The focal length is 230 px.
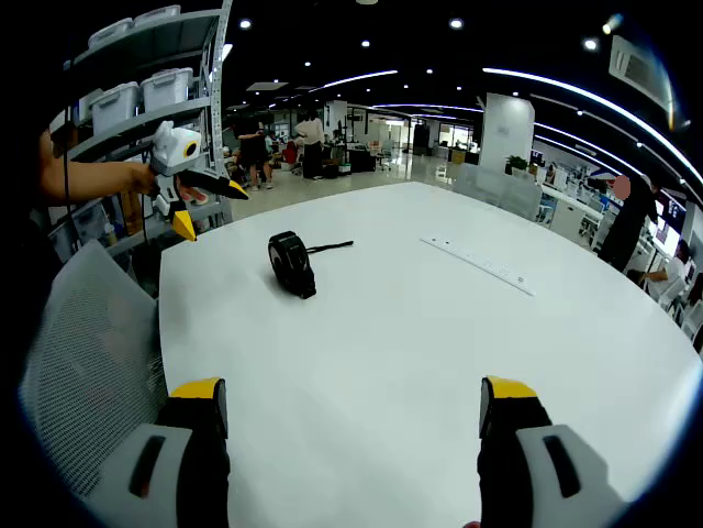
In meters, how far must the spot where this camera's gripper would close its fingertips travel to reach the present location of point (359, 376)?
0.135

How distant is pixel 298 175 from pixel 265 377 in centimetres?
518.9

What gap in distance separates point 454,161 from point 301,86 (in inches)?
171.96

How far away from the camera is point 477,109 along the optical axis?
164.19 inches

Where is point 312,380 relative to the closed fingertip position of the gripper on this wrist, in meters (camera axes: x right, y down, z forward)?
(-0.051, 0.062, 0.115)

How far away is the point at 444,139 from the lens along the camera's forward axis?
5100 mm

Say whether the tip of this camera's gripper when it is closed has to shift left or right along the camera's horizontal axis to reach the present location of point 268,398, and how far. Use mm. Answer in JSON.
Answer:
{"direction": "left", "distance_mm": 97}

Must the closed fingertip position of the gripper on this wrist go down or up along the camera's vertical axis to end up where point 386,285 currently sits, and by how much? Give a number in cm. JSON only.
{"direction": "up", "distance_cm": 3.7}

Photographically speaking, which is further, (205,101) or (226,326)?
(205,101)

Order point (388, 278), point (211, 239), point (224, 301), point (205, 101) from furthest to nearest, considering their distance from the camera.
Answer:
point (205, 101) > point (211, 239) > point (388, 278) > point (224, 301)

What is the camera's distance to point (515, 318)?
31.5 centimetres

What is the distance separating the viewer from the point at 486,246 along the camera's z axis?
52.5cm

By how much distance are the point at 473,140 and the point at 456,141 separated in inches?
19.44

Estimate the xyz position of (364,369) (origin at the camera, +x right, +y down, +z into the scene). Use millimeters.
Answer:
(12, 115, 256)

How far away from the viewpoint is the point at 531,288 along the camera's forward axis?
38.0cm

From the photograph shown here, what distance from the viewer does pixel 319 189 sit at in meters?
3.777

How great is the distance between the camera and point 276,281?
0.395 m

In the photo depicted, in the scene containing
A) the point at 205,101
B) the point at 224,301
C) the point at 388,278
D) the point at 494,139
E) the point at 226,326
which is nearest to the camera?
the point at 226,326

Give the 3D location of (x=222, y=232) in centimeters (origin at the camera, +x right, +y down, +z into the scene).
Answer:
(-36.7, -10.6, 57.0)

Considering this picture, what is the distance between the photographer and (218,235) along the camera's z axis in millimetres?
556

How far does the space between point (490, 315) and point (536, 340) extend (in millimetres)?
95

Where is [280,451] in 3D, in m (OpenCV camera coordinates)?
(-0.070, 0.174, 0.165)

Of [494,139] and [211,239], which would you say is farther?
[494,139]

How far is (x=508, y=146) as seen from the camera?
3735mm

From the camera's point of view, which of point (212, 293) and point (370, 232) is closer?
point (212, 293)

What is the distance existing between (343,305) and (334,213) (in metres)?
0.391

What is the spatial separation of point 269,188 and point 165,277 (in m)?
4.083
